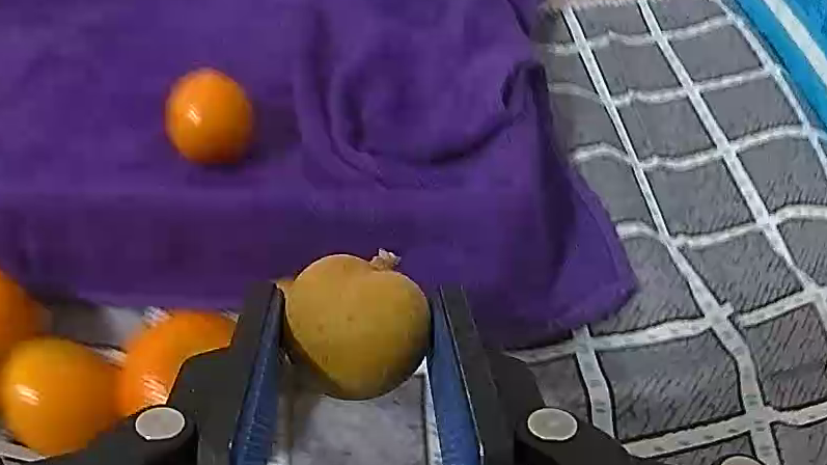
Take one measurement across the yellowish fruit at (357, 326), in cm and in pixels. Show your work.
Real size ≈ 2.6 cm
Endpoints: (350, 255), (366, 399)
Size in the image = √((366 - 350)² + (399 - 255)²) = 145 px
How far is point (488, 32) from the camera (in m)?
0.232
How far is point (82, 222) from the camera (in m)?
0.177
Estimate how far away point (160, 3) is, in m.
0.332
